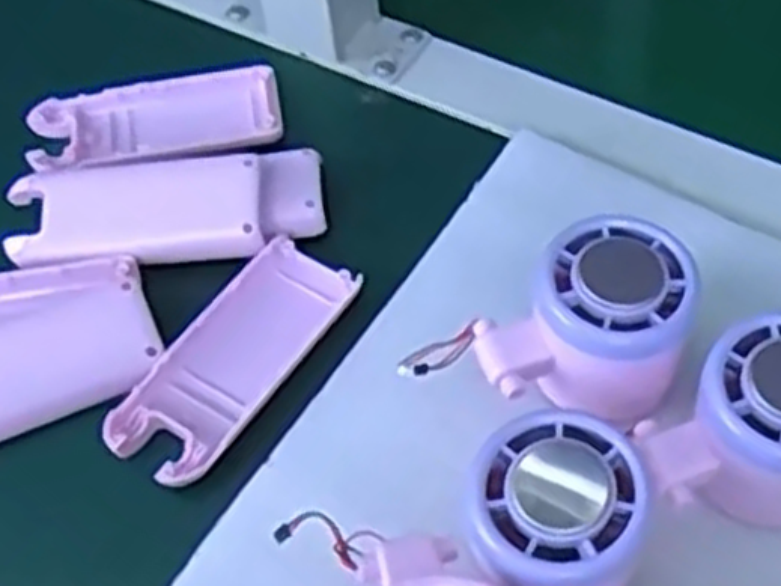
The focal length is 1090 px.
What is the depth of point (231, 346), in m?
0.402
